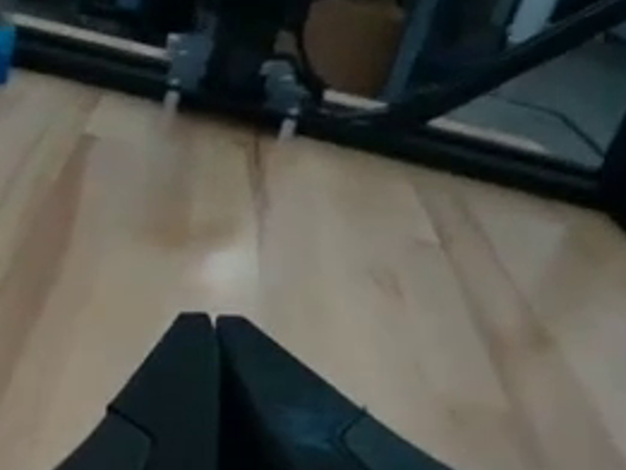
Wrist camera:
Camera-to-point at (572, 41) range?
712 mm
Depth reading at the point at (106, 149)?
562 mm
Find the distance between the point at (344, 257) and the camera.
522 mm
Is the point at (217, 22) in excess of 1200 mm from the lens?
no
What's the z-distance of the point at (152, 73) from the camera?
697 mm
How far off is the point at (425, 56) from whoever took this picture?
2502 mm
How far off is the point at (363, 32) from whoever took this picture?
2413 mm
